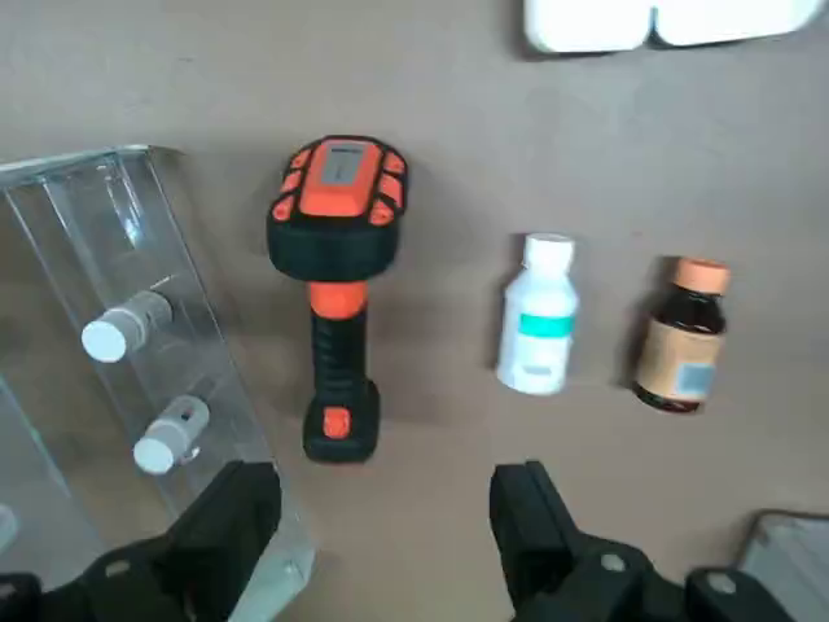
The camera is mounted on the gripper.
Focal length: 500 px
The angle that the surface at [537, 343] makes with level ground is 10°.
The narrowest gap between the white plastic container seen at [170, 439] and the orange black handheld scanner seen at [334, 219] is 9.4 cm.
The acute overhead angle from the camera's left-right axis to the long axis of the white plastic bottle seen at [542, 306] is 86°.
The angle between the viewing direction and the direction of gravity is 20°.
